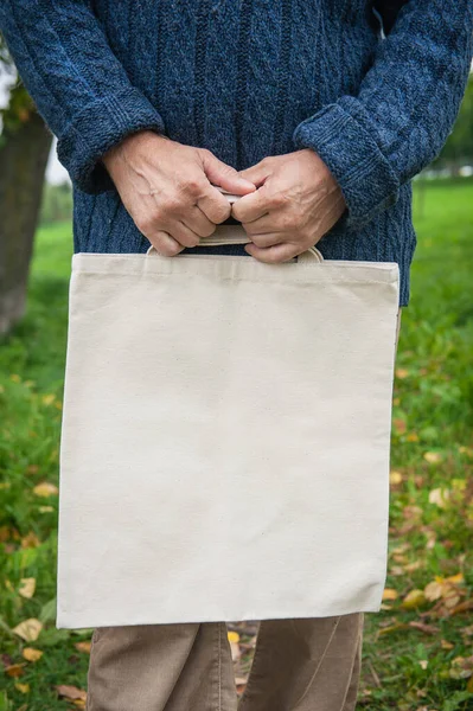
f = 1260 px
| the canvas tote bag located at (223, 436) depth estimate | 1.43 meters |
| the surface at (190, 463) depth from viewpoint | 1.43 meters |
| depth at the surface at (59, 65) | 1.41 meters |
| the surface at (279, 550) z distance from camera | 1.46 meters |
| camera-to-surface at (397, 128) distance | 1.41 meters |
